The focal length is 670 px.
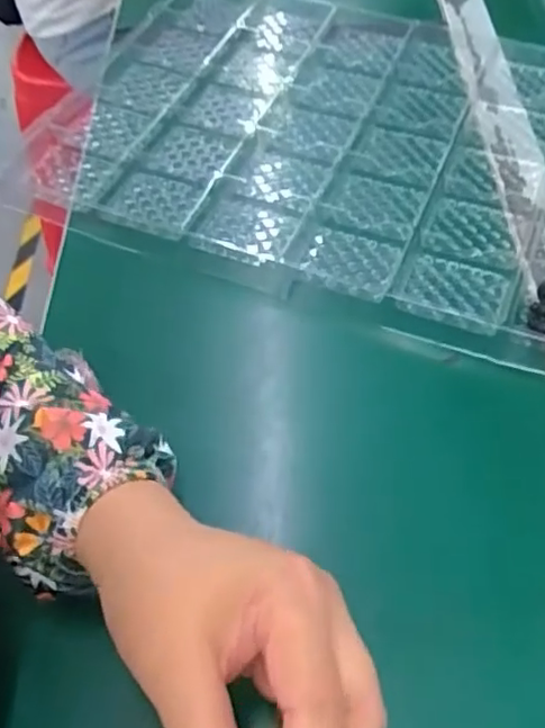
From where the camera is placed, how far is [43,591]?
285 millimetres

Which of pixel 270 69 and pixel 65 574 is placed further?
pixel 270 69

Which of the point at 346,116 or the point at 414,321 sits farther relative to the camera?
the point at 346,116

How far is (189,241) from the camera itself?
0.44 meters

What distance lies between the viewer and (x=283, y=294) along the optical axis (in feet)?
1.40

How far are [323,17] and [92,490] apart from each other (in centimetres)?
50.5

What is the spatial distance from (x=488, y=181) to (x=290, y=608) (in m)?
0.38

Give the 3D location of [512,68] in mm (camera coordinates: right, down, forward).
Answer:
(205, -251, 561)

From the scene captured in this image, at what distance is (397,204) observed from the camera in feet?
1.54

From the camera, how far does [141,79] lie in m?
0.56

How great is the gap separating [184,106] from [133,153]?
0.219 feet

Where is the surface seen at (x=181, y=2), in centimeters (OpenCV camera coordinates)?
(-8.5, -33.8, 63.2)

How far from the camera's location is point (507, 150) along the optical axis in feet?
1.63

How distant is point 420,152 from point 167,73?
0.22 metres

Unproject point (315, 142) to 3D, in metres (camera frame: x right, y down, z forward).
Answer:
(0.033, -0.167, 0.504)

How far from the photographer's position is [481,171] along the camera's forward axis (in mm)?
489

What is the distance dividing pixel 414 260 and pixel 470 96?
0.20 m

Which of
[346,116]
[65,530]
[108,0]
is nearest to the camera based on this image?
[65,530]

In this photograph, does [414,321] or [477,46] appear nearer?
[414,321]

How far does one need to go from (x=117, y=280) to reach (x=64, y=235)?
0.06 meters

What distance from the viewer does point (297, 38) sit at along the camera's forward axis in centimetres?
59.0

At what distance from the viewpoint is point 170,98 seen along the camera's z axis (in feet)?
1.80

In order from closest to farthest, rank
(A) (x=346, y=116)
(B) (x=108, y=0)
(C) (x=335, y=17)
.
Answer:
(A) (x=346, y=116) < (C) (x=335, y=17) < (B) (x=108, y=0)
